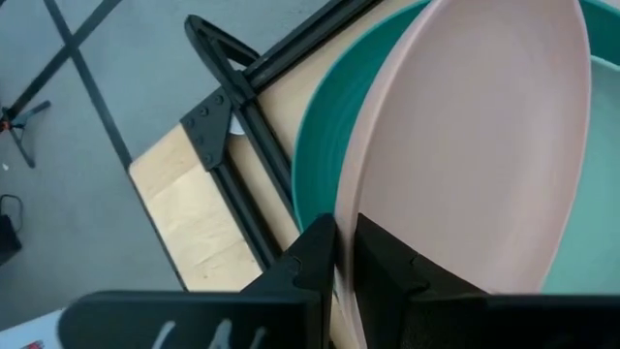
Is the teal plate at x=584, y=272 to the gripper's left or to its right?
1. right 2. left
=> 1
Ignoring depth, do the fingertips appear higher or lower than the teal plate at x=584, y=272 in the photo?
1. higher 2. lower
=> 1
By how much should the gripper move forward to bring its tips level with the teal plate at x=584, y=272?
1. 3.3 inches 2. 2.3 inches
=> 1
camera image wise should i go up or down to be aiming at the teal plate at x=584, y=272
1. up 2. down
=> 2
